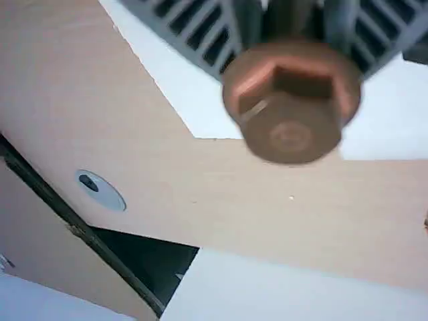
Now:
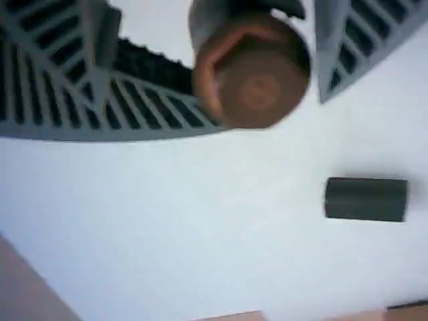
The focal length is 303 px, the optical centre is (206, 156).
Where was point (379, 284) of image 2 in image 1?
out of view
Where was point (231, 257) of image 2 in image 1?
out of view
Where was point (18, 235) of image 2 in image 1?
out of view
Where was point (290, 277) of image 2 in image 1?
out of view
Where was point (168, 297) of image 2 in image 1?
out of view
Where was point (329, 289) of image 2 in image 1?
out of view
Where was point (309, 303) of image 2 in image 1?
out of view
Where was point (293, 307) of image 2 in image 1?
out of view
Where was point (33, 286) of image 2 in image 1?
out of view
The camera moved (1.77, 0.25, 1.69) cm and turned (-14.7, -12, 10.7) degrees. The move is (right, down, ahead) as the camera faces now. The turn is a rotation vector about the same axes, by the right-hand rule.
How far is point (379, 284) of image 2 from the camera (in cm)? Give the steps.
Same point in image 1: out of view, so can't triangulate
Estimated depth ≈ 25.9 cm
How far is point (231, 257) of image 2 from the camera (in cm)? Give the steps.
Same point in image 1: out of view, so can't triangulate
Estimated depth ≈ 23.4 cm
